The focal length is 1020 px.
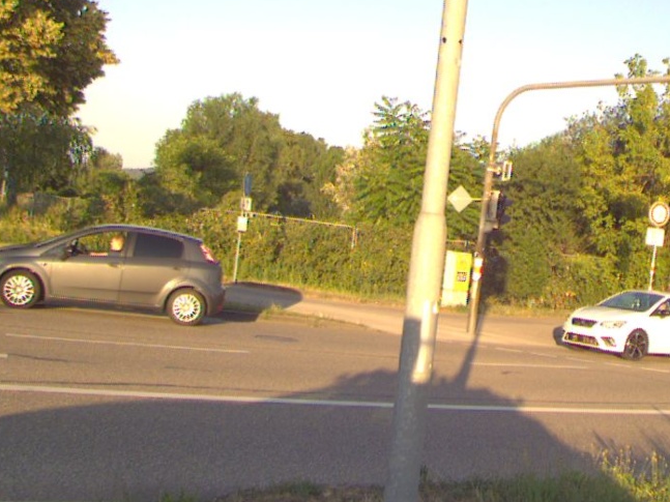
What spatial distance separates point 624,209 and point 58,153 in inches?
1133

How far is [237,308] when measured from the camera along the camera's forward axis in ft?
56.5

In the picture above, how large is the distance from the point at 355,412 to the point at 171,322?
27.7 feet

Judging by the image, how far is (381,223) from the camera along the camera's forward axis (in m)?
33.0

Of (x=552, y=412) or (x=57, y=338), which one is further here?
(x=57, y=338)

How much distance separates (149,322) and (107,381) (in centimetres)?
706

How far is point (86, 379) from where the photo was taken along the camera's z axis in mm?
10166

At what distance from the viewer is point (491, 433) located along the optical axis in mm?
9312

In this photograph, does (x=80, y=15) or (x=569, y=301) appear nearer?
(x=80, y=15)

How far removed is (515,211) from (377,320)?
36.3 ft

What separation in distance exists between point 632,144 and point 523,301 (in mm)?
6118

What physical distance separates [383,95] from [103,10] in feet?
39.4

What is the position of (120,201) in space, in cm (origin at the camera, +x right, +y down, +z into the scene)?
(-696, -157, 3496)

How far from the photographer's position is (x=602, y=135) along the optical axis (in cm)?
3373

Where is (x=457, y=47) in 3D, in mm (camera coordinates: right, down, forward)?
(585, -926, 4802)

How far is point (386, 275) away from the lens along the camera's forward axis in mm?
30468

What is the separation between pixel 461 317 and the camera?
85.9 feet

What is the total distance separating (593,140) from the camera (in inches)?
1265

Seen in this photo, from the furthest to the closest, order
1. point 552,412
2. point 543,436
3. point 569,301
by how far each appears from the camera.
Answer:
1. point 569,301
2. point 552,412
3. point 543,436

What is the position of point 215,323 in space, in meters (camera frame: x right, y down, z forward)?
(-1.88, 1.13, 16.97)

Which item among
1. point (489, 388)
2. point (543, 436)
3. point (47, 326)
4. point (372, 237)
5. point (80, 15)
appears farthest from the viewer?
point (372, 237)

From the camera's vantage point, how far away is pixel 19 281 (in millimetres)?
16528

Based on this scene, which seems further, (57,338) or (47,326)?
(47,326)
